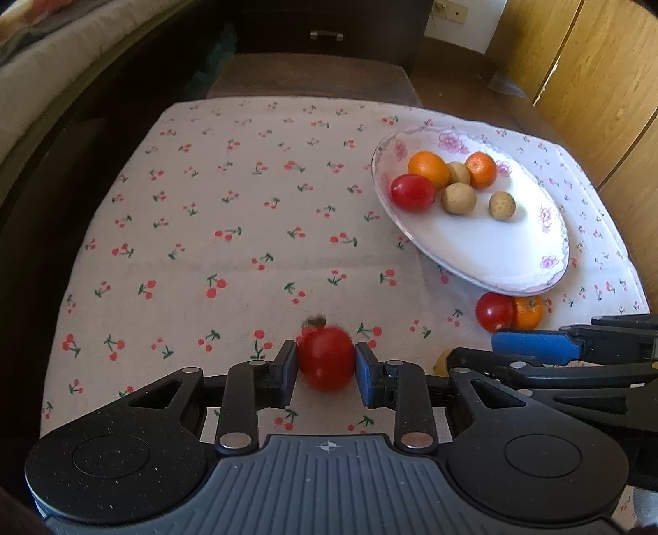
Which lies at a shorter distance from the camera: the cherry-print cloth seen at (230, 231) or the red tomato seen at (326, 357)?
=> The red tomato, by the look of it.
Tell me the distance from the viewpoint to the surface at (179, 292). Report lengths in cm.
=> 18.0 cm.
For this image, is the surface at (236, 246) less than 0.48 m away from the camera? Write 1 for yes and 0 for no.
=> 1
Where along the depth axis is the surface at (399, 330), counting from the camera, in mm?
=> Roughly 189 mm from the viewpoint.
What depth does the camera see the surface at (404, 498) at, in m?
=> About 0.044 m from the camera.
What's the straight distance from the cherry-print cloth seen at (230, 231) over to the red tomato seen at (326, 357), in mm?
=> Straight line: 120 mm.
